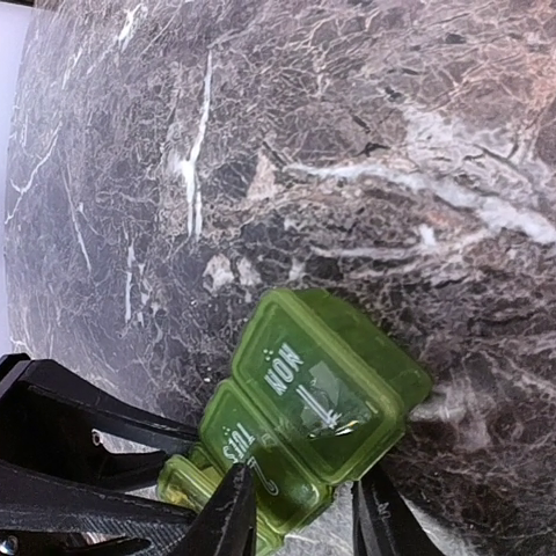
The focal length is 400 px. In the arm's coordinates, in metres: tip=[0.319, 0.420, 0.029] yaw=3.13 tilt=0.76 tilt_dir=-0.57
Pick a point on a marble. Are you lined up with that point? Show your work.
Marble: pixel (463, 167)
Going straight down, the gripper lands at: (306, 480)
Gap right in the image ≈ 0.032 m
Gap up in the image ≈ 0.076 m
Image right, in the arm's axes = (cos(yaw), sin(yaw)) = (cos(3.13), sin(3.13)) = (-1.000, 0.012)
Image up, in the arm's axes = (-sin(yaw), cos(yaw)) = (-0.012, -1.000)
Move = gap right × image right + gap up × image up = 0.032 × (-1.000, 0.012) + 0.076 × (-0.012, -1.000) = (-0.033, -0.076) m
Goal = tip + move = (0.319, 0.420) + (-0.033, -0.076) = (0.286, 0.344) m
Length of the move = √((-0.033)² + (-0.076)²) = 0.083 m
Lined up (within 0.02 m)? 0.083 ≥ 0.02, so no
